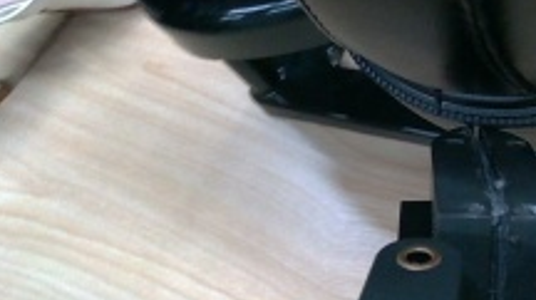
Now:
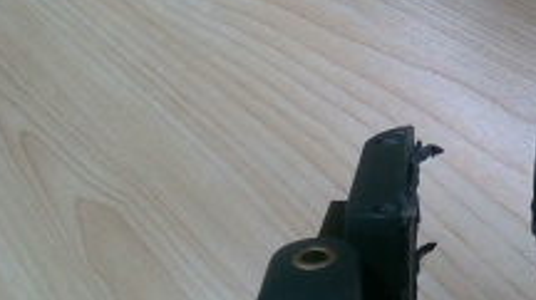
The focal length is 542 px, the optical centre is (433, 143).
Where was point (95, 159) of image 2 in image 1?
out of view
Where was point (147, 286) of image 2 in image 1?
out of view
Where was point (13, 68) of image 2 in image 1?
out of view
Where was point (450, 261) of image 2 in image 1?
out of view
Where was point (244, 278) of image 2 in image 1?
out of view
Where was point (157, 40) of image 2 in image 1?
out of view
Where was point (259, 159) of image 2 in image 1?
out of view
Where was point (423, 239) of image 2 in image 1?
out of view
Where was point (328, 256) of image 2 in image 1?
on the gripper
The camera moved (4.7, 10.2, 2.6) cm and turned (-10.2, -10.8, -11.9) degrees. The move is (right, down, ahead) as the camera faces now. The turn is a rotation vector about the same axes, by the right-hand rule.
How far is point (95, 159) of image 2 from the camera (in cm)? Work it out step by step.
Same point in image 1: out of view, so can't triangulate
Depth ~ 23.2 cm
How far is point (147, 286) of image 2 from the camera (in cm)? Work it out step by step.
Same point in image 1: out of view, so can't triangulate
Depth ~ 20.1 cm
